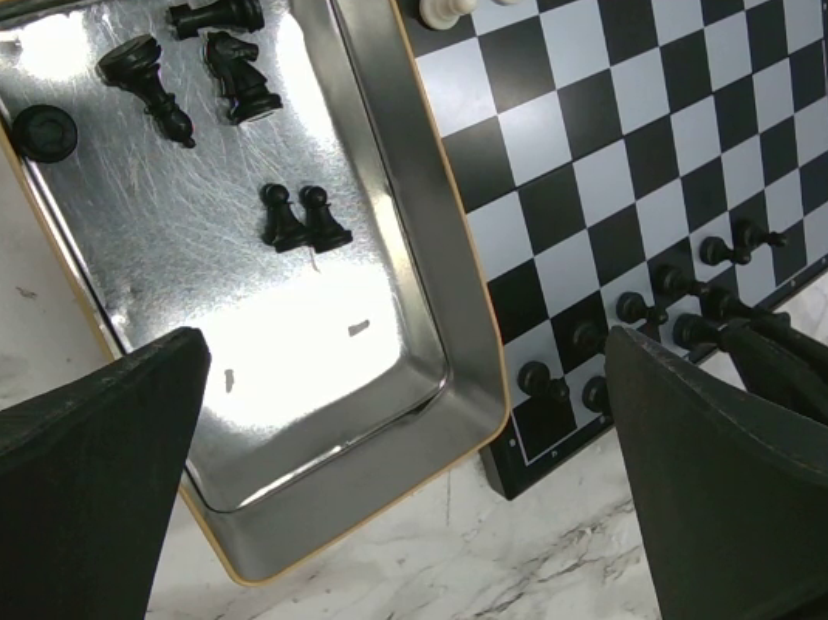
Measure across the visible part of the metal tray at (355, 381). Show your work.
Physical span: about 12.8 cm
Edge pixels: (90, 306), (436, 133)
Apparent span = sqrt((436 - 90)^2 + (306 - 133)^2) = 387 px
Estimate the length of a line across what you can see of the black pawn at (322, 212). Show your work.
Physical span: about 2.4 cm
Edge pixels: (314, 186), (334, 247)
Apparent span = sqrt((334 - 314)^2 + (247 - 186)^2) = 64 px
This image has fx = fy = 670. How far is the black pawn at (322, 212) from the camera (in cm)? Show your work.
Depth = focal length * physical span / apparent span = 670 * 2.4 / 64 = 25.1 cm
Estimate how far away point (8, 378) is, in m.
0.216
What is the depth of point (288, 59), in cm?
23.8
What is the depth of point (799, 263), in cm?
39.8
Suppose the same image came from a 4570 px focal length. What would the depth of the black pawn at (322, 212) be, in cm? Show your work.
Depth = focal length * physical span / apparent span = 4570 * 2.4 / 64 = 171.4 cm
